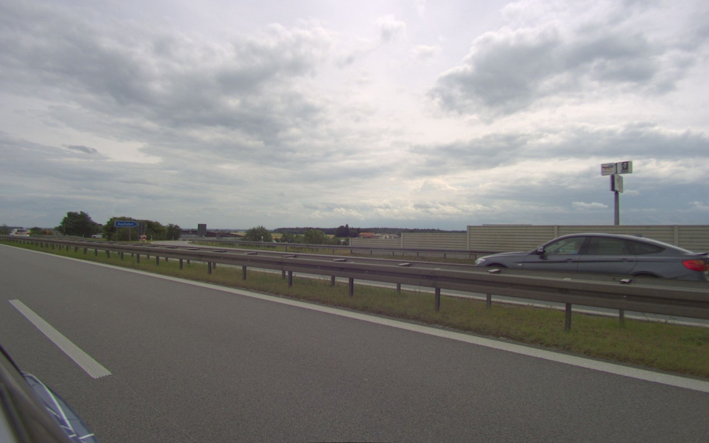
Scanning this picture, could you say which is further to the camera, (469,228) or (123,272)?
(469,228)

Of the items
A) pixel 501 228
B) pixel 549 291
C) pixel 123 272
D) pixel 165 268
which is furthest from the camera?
pixel 501 228

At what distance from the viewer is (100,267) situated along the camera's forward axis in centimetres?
1485

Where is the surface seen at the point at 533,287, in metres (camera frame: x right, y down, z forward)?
(2.55, 0.90, 5.10)

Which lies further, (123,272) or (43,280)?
(123,272)

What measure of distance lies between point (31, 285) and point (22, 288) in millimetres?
500

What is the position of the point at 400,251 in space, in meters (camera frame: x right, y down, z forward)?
(3.53, 2.06, 25.20)

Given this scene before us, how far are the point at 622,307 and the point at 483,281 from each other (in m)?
1.69

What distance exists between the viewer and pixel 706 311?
3.94m

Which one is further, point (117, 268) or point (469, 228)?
point (469, 228)

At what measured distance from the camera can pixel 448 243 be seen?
79.9ft

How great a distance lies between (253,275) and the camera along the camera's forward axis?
12253 millimetres

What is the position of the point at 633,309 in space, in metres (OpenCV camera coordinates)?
(3.37, 1.02, 4.36)

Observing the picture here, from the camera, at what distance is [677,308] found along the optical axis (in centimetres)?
411

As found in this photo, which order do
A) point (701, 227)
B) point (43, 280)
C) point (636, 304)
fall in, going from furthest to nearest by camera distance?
1. point (701, 227)
2. point (43, 280)
3. point (636, 304)

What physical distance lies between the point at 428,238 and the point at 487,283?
20093mm

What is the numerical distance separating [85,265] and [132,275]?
232 inches

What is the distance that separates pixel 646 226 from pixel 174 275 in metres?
20.8

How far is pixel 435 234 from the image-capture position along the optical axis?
25.0 m

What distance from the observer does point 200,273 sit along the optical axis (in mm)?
12458

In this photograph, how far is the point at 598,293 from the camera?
15.2 feet

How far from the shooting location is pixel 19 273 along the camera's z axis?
1293 cm

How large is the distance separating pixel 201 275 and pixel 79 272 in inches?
196
